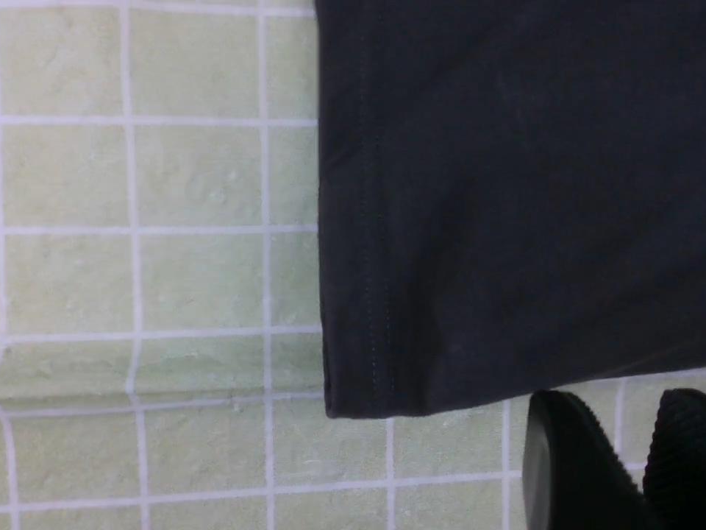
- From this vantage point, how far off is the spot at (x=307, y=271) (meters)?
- about 0.260 m
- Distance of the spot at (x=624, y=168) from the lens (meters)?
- about 0.261 m
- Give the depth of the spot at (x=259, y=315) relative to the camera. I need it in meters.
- about 0.259 m
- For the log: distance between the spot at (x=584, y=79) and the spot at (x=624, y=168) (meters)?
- about 0.038 m
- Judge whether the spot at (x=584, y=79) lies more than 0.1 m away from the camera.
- yes
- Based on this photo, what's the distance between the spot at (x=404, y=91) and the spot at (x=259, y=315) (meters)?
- about 0.103 m
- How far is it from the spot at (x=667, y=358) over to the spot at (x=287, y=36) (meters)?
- about 0.199 m
